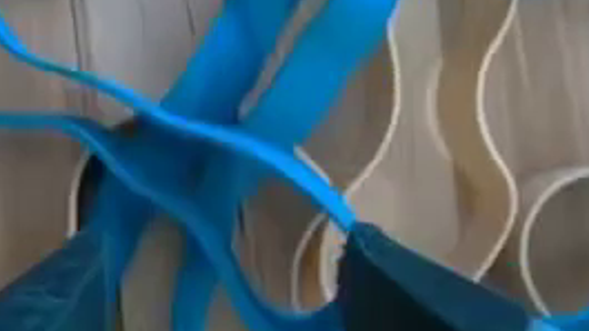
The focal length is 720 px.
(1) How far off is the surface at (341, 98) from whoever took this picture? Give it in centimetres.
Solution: 17.8 centimetres
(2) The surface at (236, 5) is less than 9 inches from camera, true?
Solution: Yes
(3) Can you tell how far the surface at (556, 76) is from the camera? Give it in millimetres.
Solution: 203 millimetres
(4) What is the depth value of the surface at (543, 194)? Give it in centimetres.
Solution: 18.7 centimetres
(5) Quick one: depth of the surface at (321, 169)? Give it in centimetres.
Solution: 17.7 centimetres
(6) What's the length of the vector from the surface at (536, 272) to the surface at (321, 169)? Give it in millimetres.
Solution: 61 millimetres
